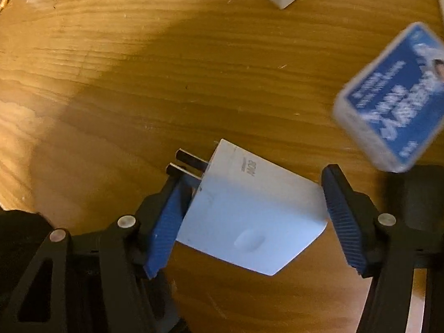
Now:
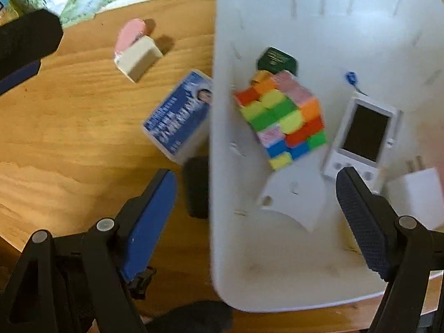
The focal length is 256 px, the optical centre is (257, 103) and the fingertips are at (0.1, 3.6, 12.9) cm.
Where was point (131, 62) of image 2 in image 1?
out of view
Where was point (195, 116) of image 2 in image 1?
[434, 103]
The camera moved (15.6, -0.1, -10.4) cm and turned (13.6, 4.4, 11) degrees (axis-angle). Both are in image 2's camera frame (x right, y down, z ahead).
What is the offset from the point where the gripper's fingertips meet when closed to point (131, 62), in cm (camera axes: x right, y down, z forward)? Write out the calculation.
Match in image 1: out of view, so can't triangulate
Depth ≈ 29.6 cm
Right of the camera ≈ -16.2 cm
Down from the camera ≈ -5.2 cm
Offset = (right, down, depth) - fingertips = (-16.2, -5.2, 29.6) - (0.1, 3.6, 12.9) = (-16.3, -8.8, 16.7) cm
Would the fingertips close on that exact spot? no
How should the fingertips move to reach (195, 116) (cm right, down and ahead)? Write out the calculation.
Match in image 1: (434, 103)
Lens distortion: too large to triangulate
Depth ≈ 23.9 cm
Right of the camera ≈ -6.0 cm
Down from the camera ≈ 1.3 cm
Offset = (right, down, depth) - fingertips = (-6.0, 1.3, 23.9) - (0.1, 3.6, 12.9) = (-6.1, -2.3, 11.0) cm
Would the fingertips close on that exact spot? no
